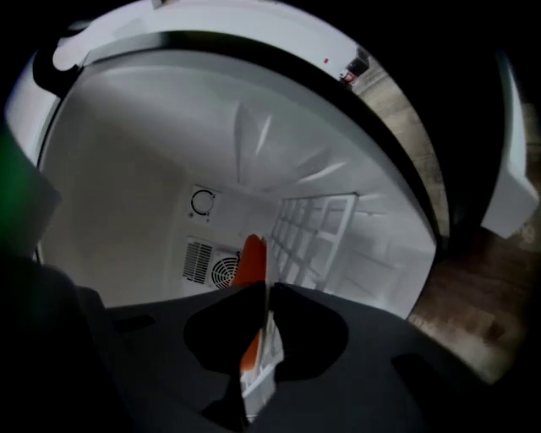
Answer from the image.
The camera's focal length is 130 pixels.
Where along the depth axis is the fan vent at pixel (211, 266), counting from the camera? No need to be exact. Roughly 0.22 m.
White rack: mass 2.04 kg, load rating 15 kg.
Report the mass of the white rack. The white rack has a mass of 2.04 kg.
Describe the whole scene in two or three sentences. A gripper with dark fingers reaches toward the inside of a pale, box-like compartment, with an orange object near its fingertips. A white rack stands inside beside the orange object, and round and slotted vents are visible on the far wall. Wood-look flooring shows on the right, outside the compartment.
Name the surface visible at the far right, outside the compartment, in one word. Floor
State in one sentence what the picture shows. The picture shows a dark gripper and an orange object in front of the interior of a white compartment with a rack and vents.
